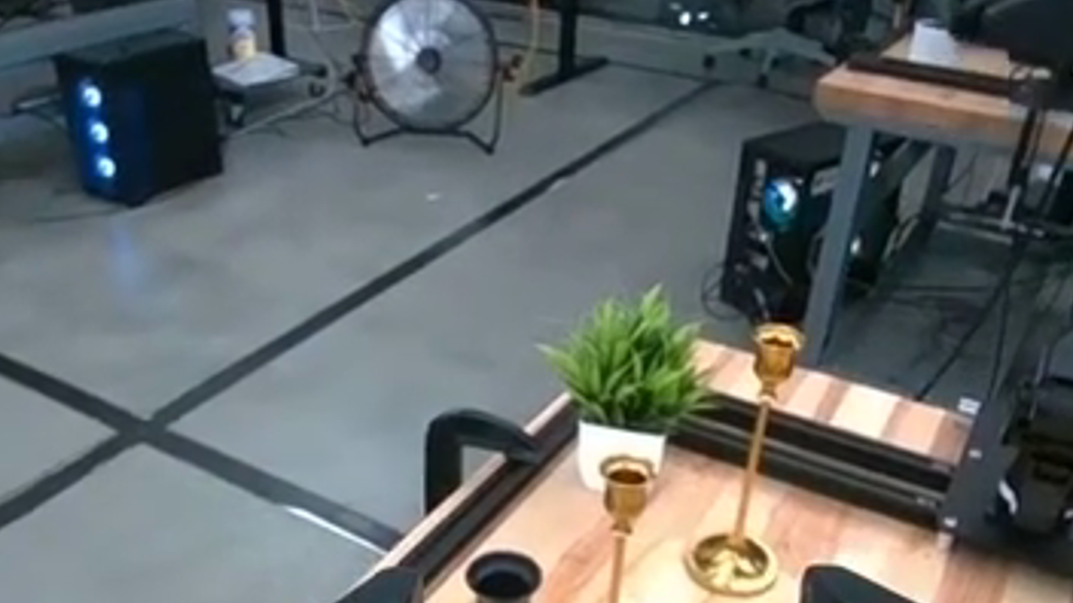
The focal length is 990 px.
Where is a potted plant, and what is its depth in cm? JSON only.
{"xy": [626, 357], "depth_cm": 76.5}
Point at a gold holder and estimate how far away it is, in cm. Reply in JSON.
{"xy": [727, 561], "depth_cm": 77.1}
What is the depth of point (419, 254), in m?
3.484
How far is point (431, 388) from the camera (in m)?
2.717
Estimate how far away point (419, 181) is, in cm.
411.9
